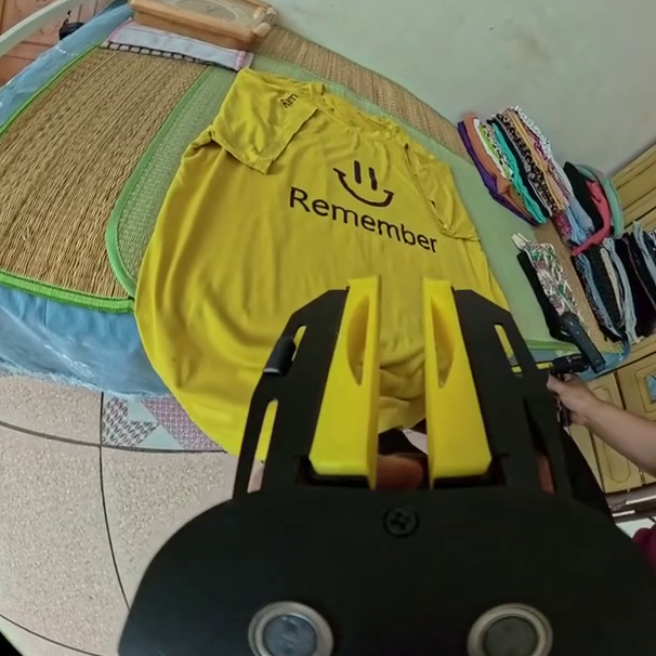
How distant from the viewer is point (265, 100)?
2.145ft

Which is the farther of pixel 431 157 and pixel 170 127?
pixel 431 157

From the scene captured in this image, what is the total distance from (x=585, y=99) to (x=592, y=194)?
0.616 m

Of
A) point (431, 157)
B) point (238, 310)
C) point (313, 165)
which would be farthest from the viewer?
point (431, 157)

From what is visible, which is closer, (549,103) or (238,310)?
(238,310)

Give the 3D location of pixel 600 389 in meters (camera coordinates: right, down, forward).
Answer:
(1.963, 0.531, 1.633)

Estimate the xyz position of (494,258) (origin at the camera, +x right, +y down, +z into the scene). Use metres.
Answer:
(0.539, -0.225, 0.875)

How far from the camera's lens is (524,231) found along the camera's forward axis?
1160 mm

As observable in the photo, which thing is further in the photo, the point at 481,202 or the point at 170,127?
the point at 481,202

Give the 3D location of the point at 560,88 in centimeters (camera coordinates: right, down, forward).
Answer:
(121.8, -133.4, 99.8)

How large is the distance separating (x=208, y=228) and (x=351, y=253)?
0.884ft

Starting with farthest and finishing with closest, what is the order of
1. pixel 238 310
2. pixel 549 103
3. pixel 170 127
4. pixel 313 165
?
pixel 549 103
pixel 313 165
pixel 170 127
pixel 238 310

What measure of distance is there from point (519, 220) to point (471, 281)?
79.1 centimetres

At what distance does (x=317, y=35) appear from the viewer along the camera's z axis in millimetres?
939

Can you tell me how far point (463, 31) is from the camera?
85.2 cm

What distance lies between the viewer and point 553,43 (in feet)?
2.540

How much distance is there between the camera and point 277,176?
57.9 centimetres

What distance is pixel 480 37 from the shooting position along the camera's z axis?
33.84 inches

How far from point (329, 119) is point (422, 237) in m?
0.452

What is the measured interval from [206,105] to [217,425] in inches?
26.49

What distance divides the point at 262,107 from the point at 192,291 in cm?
54.1

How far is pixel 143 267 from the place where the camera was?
38.1 cm

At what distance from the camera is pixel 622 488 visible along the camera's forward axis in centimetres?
138.7
